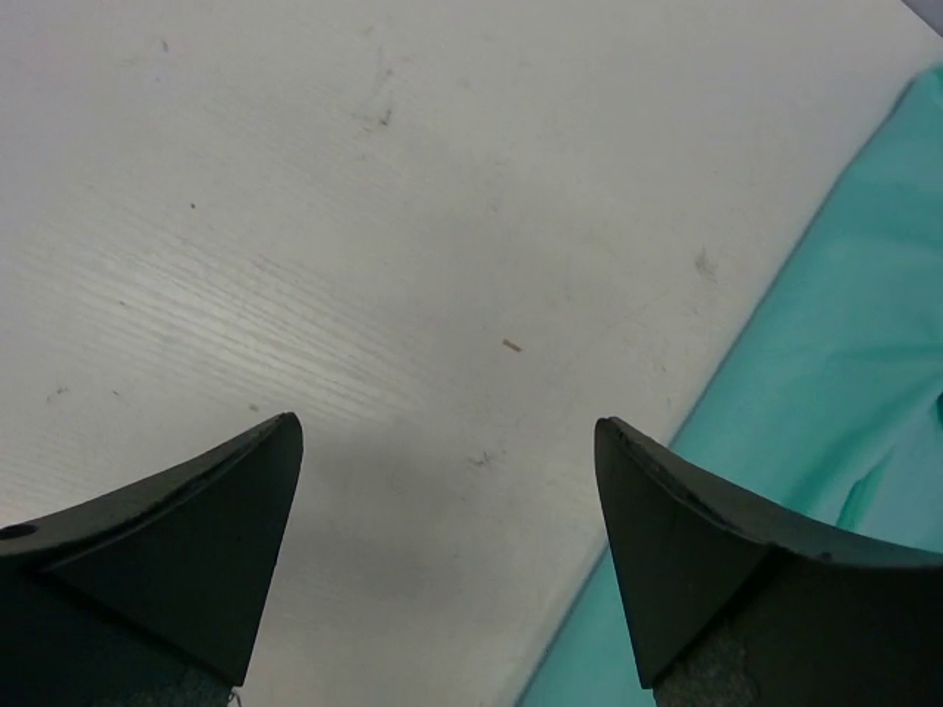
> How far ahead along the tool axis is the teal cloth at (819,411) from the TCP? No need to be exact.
About 11cm.
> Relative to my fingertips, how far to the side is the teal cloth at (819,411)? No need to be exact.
Right by 21cm.
